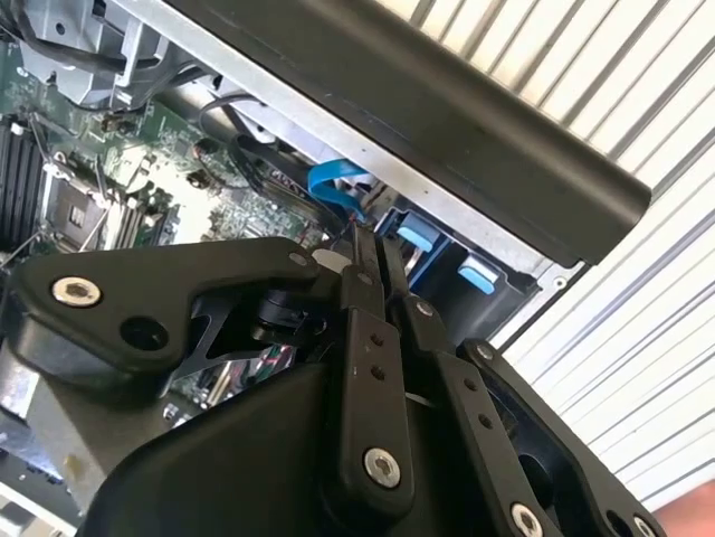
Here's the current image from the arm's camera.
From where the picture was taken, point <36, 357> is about 66 mm away.
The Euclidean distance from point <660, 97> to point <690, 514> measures 391 mm.
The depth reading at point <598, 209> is 153 mm.
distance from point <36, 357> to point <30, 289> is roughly 10 mm
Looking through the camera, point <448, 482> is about 77 mm away.
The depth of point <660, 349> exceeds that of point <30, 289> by 272 mm.
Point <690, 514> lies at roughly 417 mm from the camera.
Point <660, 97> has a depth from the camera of 271 mm.
